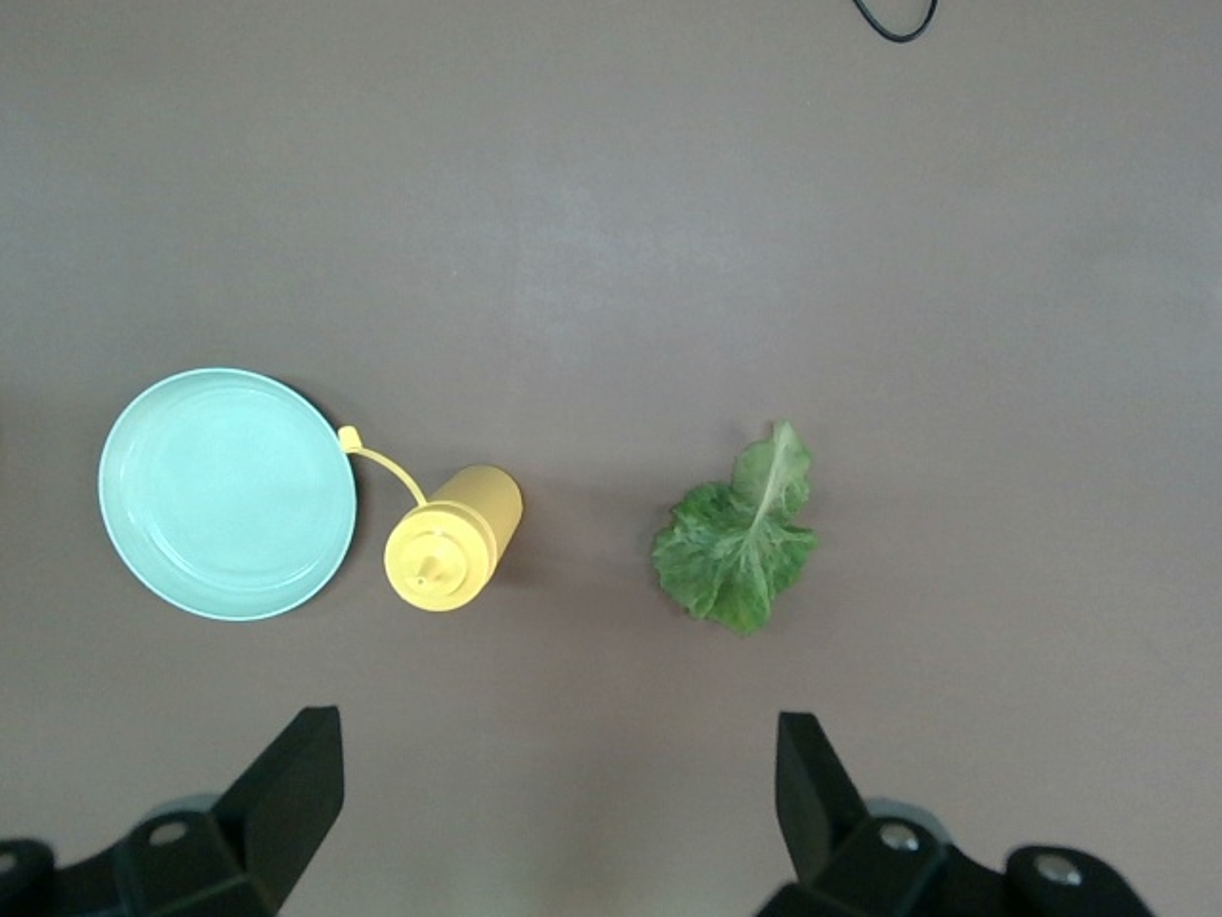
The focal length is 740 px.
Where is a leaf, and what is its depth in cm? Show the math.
Position in the image: (732, 549)
Edges: (679, 605), (806, 478)
Span in pixels = √((806 - 679)² + (605 - 478)²) = 180 px
Real span ≈ 14.3 cm
Distance from the camera = focal length · real span / span in pixels = 740 · 14.3 / 180 = 58.8 cm
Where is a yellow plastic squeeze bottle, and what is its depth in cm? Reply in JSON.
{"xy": [447, 545], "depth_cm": 42.1}
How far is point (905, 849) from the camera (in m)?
0.10
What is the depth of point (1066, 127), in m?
0.55
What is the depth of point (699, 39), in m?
0.54
